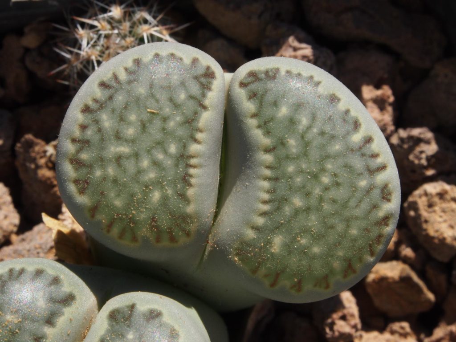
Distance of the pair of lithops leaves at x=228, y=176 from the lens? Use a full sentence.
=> In this image, the depth of the pair of lithops leaves at x=228, y=176 is roughly 6.5cm.
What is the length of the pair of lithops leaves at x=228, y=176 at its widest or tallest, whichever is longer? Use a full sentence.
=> End to end, the pair of lithops leaves at x=228, y=176 spans about 2.8cm.
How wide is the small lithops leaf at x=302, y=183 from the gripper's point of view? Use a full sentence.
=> For the small lithops leaf at x=302, y=183, the width is 1.4cm.
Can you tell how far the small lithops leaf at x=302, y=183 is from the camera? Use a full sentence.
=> Looking through the camera, the small lithops leaf at x=302, y=183 is about 6.2cm away.
